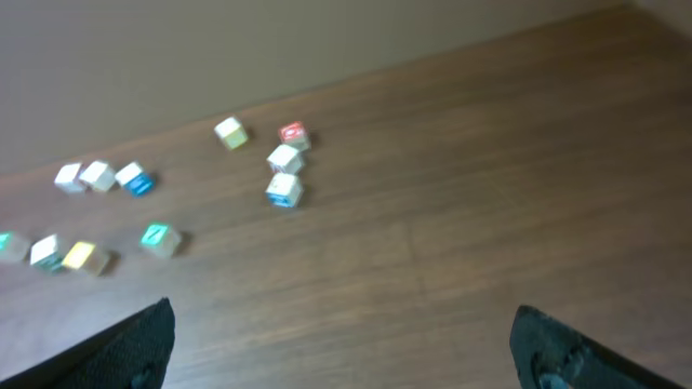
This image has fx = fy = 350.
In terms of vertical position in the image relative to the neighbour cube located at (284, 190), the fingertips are further down.
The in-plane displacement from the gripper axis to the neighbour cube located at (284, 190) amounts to 7 cm to the left and 11 cm down.
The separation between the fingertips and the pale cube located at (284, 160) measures 38 cm.
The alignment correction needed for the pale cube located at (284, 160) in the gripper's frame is 8 cm to the left and 8 cm down.
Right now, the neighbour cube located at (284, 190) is 35 cm from the gripper tips.
